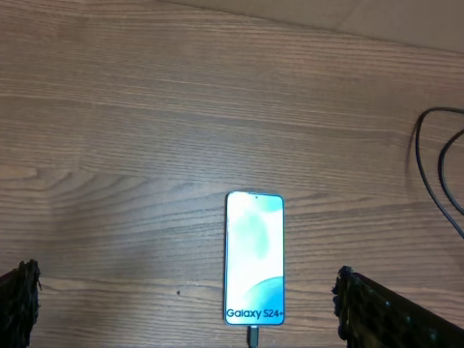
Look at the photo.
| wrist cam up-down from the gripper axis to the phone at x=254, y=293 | down: 220 mm |
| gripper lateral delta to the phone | right: 77 mm |
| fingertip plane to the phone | 203 mm |
